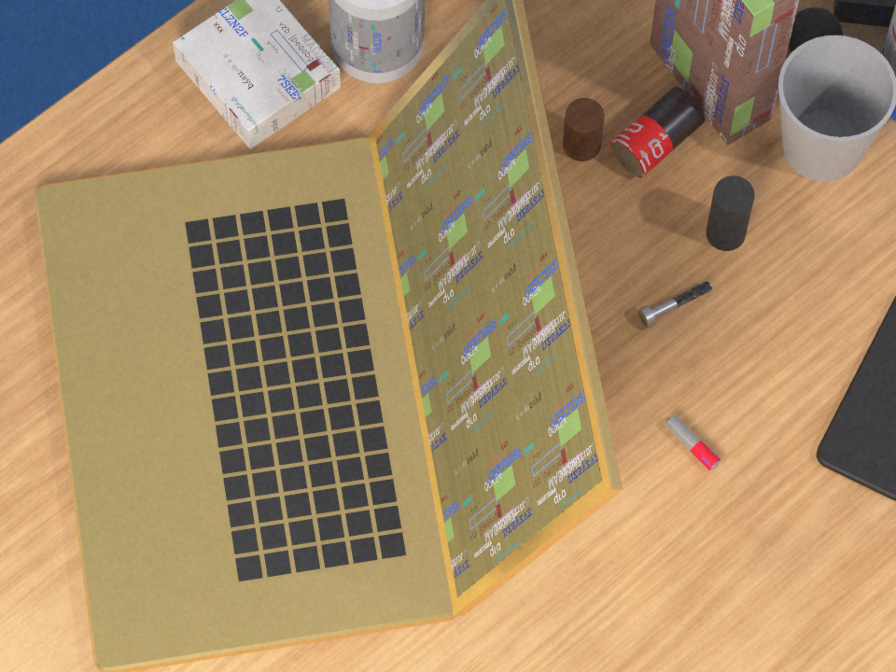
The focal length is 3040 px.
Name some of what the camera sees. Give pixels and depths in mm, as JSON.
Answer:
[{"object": "laptop", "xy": [328, 372], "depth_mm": 2043}]

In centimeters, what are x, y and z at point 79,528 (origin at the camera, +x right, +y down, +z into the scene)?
(-24.2, 12.7, 200.0)

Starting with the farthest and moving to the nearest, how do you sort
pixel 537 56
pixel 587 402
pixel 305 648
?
pixel 537 56
pixel 305 648
pixel 587 402

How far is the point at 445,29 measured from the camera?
7.093 ft

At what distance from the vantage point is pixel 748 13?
1962 mm

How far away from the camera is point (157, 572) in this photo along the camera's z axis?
6.523ft

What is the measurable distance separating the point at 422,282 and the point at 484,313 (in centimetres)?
9.3

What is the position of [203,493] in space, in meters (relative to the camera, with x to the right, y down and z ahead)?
(-0.162, 0.104, 2.010)

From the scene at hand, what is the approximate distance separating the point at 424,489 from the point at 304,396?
10.4 cm

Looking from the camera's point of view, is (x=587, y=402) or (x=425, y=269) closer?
(x=587, y=402)

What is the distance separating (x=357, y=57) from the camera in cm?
211.6

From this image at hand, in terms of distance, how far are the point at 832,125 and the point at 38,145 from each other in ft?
1.823

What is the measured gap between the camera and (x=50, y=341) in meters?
2.065

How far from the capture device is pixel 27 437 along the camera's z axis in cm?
203.8

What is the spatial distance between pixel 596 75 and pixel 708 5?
15.3 centimetres

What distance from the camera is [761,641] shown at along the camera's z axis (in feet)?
6.512

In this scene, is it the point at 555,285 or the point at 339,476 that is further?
the point at 339,476

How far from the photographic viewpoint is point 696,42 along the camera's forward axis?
6.800ft
